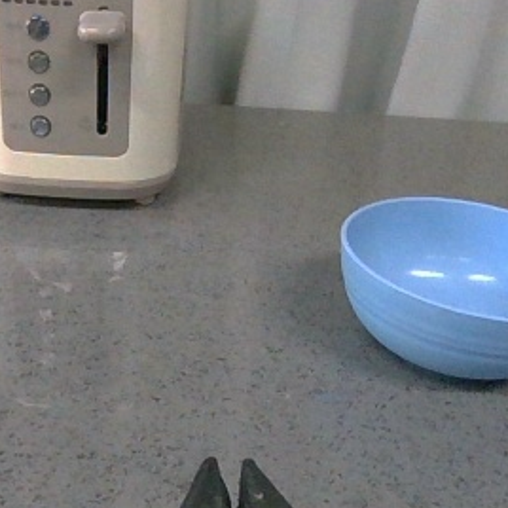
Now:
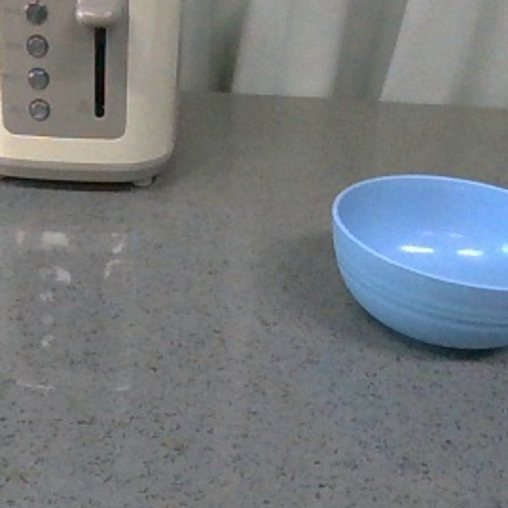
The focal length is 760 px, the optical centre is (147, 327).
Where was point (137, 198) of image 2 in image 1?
[139, 215]
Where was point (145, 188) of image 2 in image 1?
[147, 206]
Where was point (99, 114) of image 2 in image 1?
[101, 131]
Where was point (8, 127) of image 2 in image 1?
[9, 144]
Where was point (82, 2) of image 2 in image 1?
[85, 18]
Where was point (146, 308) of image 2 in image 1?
[149, 333]
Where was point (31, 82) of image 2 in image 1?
[32, 98]
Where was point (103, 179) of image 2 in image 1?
[105, 196]
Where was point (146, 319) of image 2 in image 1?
[149, 345]
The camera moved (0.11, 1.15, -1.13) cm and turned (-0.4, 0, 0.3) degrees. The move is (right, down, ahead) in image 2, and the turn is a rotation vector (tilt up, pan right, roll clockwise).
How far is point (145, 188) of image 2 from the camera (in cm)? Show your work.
Same point in image 1: (147, 206)
Lens distortion: small
Without the rotation = (147, 206) rotated by (0.4, 0, -0.3) degrees = (146, 201)
Disparity in y = 201 - 188 = 13 px
Pixels from centre = 201 - 327 = -126 px
Depth = (focal length * move down - pixels from centre * move ahead) / disparity = (760 * 1.15 - (-126) * (-1.13)) / 13 = (874 - 142.38) / 13 = 731.62 / 13 = 56.3 cm
